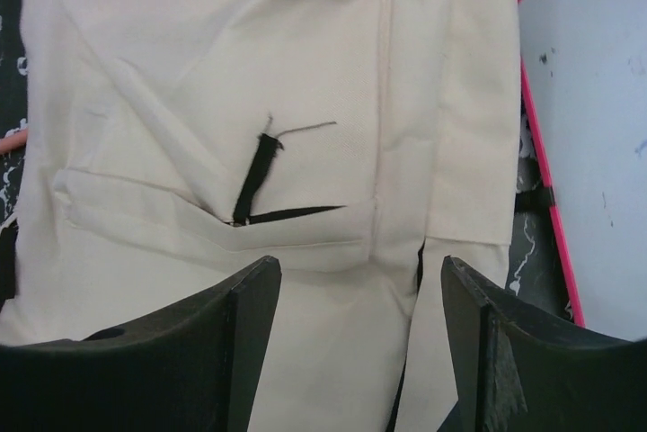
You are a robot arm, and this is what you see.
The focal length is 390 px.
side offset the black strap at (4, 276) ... left 25 cm
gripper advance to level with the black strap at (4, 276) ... 6 cm
